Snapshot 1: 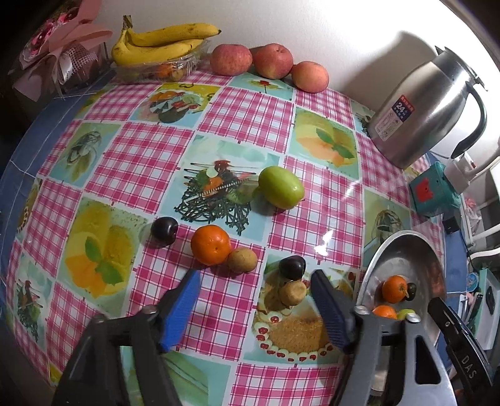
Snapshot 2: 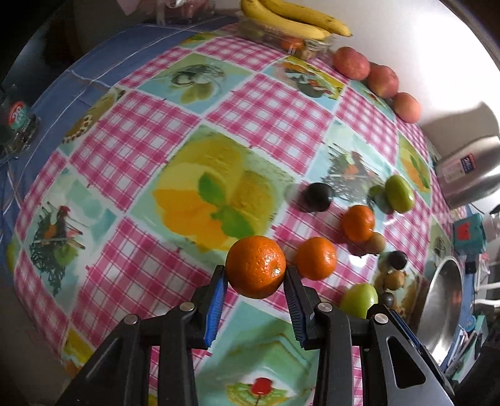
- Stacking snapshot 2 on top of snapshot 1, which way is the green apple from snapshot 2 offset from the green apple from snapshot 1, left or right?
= right
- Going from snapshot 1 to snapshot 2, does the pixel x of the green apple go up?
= yes
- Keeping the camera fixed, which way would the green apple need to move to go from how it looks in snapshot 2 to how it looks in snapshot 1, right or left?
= left
